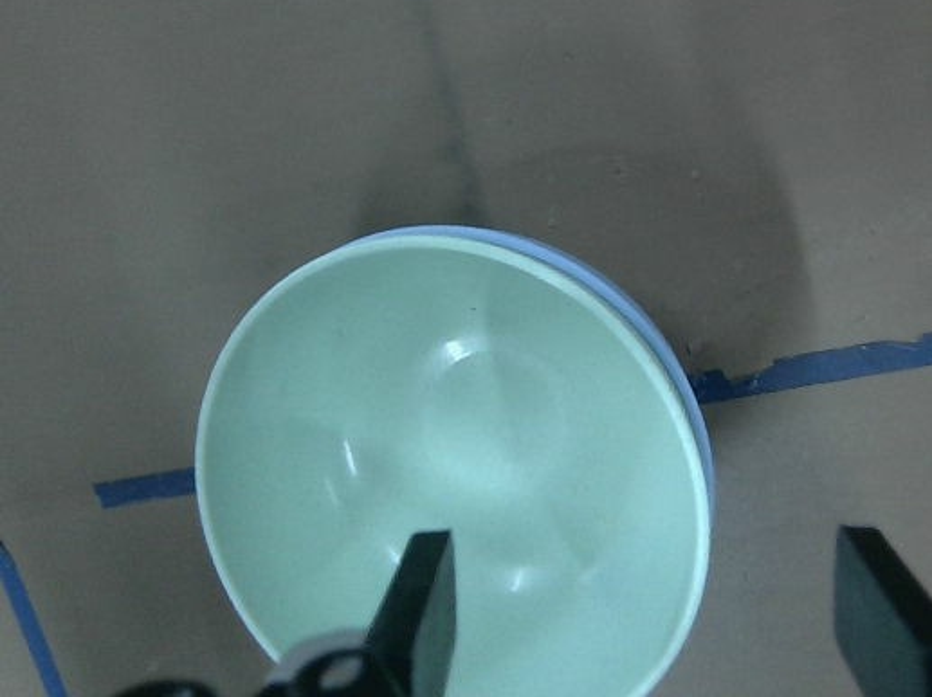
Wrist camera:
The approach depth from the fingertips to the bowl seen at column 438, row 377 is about 10.2 centimeters.
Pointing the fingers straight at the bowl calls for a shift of 5.7 centimeters to the left and 1.4 centimeters up.
